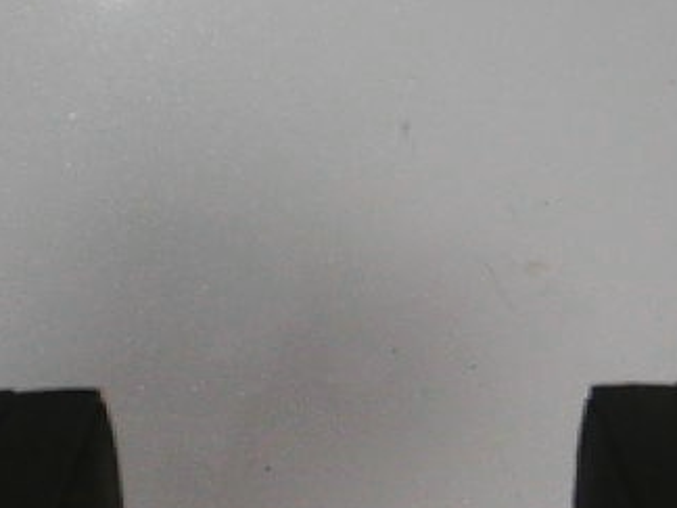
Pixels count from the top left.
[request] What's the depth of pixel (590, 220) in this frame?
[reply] Approximately 34.0 centimetres
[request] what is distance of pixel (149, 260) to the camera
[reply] Approximately 34.1 centimetres
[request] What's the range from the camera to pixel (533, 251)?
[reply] Approximately 33.8 centimetres
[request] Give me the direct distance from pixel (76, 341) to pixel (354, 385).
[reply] Approximately 9.1 centimetres
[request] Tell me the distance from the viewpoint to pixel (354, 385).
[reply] Approximately 32.9 centimetres
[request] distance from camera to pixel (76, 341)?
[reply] Approximately 33.5 centimetres
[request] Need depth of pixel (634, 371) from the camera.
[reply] Approximately 32.8 centimetres
